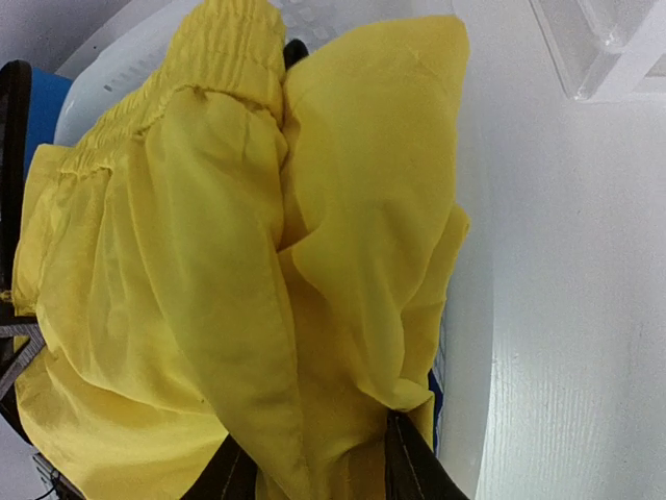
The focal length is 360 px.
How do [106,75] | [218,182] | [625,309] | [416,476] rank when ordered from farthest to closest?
[106,75] > [625,309] > [218,182] > [416,476]

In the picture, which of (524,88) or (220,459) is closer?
(220,459)

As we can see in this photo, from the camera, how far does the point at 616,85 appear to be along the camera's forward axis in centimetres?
12.6

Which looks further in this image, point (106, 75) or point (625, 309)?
point (106, 75)

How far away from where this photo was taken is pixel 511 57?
17.4 cm

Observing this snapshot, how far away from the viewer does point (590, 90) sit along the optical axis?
14.5 cm

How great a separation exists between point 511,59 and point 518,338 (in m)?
0.164

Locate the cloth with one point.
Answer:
(208, 281)

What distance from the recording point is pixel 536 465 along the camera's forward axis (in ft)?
0.567

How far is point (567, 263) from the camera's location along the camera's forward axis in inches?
6.59

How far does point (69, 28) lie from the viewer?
35.6 centimetres

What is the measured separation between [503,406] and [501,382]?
1.6 cm

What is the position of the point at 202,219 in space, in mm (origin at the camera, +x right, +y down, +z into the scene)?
(-34, -9, 96)

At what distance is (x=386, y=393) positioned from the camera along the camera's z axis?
8.5cm

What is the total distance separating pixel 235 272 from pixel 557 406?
199mm

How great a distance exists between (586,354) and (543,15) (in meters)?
0.204

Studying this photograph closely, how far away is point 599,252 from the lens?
0.520 ft

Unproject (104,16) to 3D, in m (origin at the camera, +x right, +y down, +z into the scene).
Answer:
(-0.305, -0.323, 0.355)
